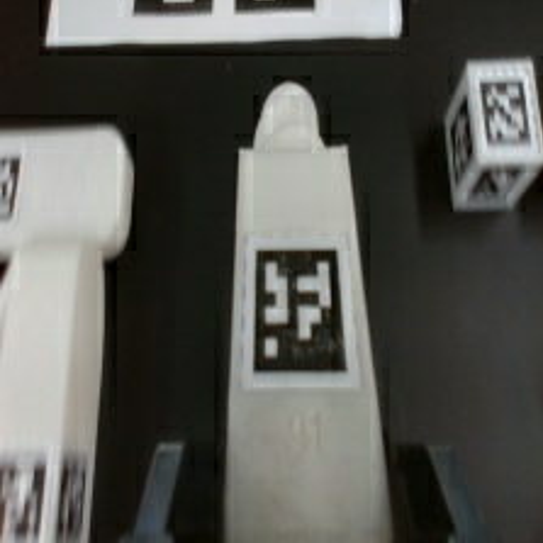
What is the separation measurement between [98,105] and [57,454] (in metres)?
0.11

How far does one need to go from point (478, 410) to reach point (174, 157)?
0.559 ft

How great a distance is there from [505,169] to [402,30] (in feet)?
0.25

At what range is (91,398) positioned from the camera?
18.3cm

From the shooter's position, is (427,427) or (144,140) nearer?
(427,427)

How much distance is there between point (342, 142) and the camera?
0.21 m

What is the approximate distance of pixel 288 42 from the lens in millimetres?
224

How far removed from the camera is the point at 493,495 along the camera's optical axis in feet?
0.57

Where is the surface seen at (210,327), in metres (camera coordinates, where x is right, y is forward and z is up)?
(-0.031, 0.194, -0.016)

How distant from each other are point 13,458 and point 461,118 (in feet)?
0.72

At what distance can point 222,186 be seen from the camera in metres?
0.21

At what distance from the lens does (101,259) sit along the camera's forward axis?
0.19 m

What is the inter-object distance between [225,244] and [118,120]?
7.6 cm

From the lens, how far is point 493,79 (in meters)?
0.18

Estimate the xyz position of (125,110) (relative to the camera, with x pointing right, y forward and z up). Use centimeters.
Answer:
(-8.3, 21.9, 5.1)

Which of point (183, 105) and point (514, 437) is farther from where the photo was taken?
point (183, 105)

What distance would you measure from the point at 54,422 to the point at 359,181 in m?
0.16

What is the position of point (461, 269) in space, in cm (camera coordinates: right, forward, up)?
(9.6, 19.4, 0.1)

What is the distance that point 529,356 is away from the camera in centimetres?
18.5

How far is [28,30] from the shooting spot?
0.764ft
